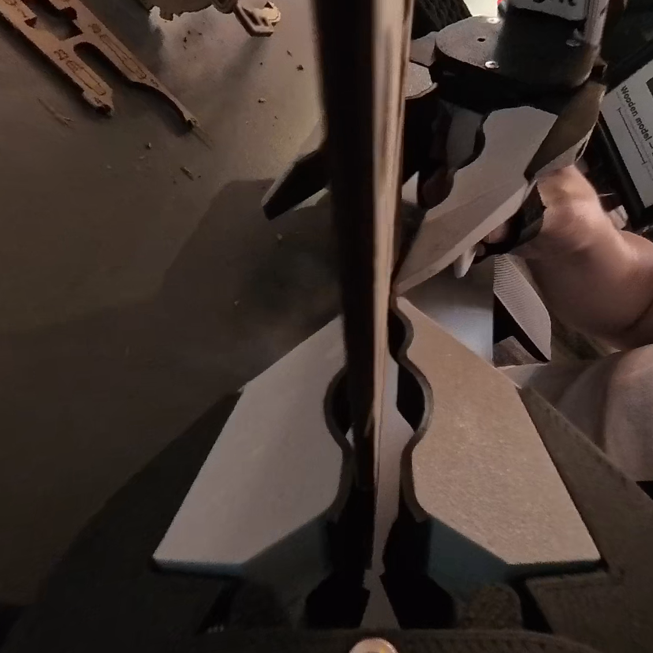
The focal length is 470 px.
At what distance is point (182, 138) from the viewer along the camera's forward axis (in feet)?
0.603

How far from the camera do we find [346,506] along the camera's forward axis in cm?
7.2

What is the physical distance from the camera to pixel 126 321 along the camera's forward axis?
0.145m

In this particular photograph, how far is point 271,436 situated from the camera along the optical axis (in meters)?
0.086

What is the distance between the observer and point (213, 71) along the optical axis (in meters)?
0.208

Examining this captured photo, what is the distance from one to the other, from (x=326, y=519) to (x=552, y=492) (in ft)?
0.118

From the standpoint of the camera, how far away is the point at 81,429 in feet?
0.415

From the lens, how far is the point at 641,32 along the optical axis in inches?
44.26

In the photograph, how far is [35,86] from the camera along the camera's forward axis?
15.6cm

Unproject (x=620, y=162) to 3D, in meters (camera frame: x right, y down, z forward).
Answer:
(0.460, -0.251, 0.670)

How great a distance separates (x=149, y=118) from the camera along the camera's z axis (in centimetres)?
17.8

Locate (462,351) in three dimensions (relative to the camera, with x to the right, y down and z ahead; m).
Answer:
(0.033, 0.006, 0.104)

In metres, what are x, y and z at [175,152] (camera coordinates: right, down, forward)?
(-0.051, -0.062, 0.180)
